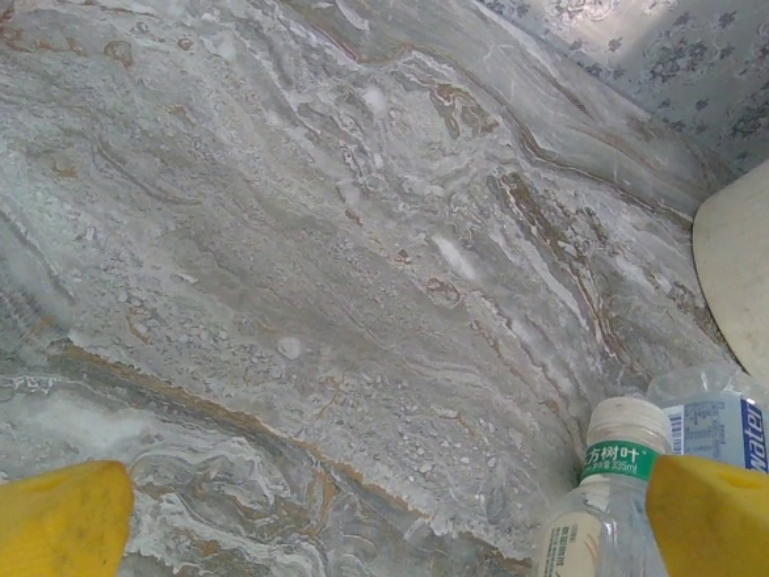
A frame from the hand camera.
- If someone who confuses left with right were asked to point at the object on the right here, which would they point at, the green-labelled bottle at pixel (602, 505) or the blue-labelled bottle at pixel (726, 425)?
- The green-labelled bottle.
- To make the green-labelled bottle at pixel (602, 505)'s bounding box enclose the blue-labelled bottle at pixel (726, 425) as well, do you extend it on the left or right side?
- Right.
